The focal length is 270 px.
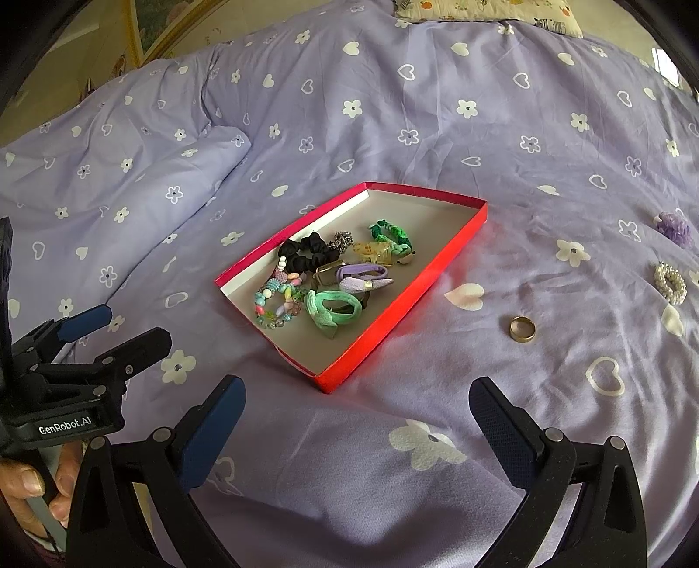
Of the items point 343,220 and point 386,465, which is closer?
point 386,465

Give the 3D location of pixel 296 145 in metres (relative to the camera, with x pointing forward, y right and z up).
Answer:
(0.550, -0.138, 0.365)

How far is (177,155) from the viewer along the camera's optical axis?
1.677 feet

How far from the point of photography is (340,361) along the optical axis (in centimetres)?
17.8

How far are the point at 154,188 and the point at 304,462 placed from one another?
0.648m

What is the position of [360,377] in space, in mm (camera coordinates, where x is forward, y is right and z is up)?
(188, 4, -56)

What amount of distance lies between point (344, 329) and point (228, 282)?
174 millimetres

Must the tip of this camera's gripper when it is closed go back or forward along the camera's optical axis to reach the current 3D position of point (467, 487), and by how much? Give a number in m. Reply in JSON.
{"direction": "back", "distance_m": 0.038}

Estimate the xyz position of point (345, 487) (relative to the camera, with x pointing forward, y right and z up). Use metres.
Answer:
(0.108, -0.005, -0.091)

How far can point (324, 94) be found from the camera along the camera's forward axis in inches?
18.33

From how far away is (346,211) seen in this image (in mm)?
400

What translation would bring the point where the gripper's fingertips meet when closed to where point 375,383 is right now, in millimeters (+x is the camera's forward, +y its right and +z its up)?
(52, 13, -22)

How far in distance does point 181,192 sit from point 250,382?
0.552 m

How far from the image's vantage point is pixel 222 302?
292 millimetres

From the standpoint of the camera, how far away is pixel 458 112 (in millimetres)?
402

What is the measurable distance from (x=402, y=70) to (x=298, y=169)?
0.312 m

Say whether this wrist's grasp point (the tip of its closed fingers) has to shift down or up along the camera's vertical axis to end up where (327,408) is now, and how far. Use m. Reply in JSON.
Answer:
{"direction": "down", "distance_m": 0.028}

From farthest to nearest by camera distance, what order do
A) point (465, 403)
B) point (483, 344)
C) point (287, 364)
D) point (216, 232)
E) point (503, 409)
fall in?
1. point (216, 232)
2. point (287, 364)
3. point (483, 344)
4. point (465, 403)
5. point (503, 409)

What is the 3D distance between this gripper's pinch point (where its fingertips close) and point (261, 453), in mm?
79

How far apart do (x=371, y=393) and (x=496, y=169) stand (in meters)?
0.395

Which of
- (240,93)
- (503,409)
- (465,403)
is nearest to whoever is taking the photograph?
(503,409)

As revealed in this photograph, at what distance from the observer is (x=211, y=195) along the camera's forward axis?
59.3 cm

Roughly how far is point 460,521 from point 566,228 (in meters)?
0.320

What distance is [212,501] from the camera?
0.400 feet

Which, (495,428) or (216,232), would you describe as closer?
(495,428)

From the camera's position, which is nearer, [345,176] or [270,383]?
[270,383]

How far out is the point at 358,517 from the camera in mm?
96
